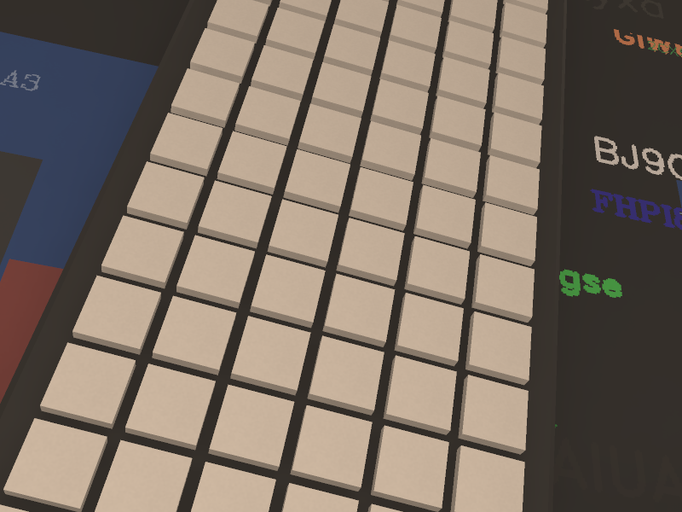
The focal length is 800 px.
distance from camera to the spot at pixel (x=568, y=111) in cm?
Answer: Around 28.9 cm
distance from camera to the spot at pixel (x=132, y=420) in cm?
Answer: Around 17.7 cm
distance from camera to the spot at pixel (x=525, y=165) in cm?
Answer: Around 25.0 cm
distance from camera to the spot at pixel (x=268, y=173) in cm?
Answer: Around 22.3 cm
